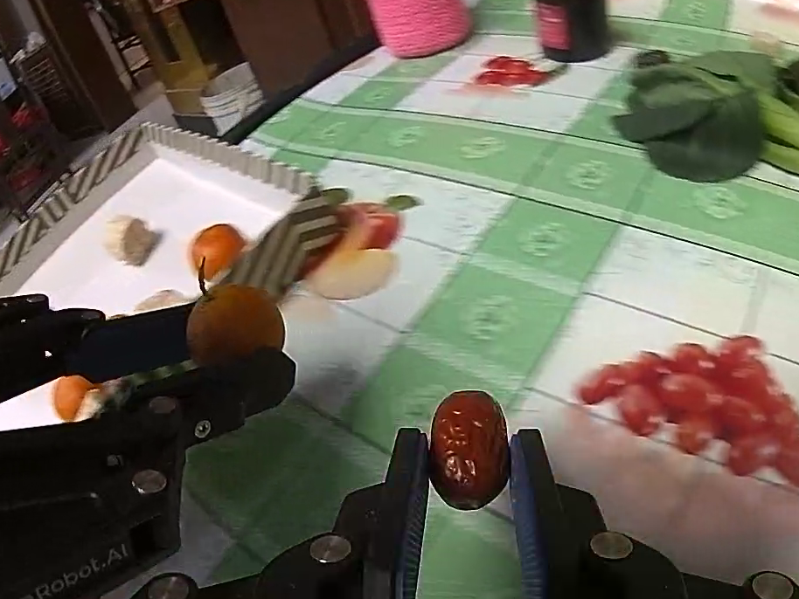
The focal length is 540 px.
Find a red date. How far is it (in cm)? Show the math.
Pixel: (470, 462)
Opposite edges: (468, 390), (468, 510)
Size in pixels = 510 - 390 = 120 px
Physical size ≈ 2.8 cm
Depth = focal length * physical size / size in pixels = 540 * 2.8 / 120 = 12.6 cm
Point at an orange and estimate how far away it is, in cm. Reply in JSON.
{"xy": [234, 324], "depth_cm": 14.4}
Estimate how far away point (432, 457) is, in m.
0.119
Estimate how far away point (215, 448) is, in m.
0.201
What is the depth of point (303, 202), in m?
0.243
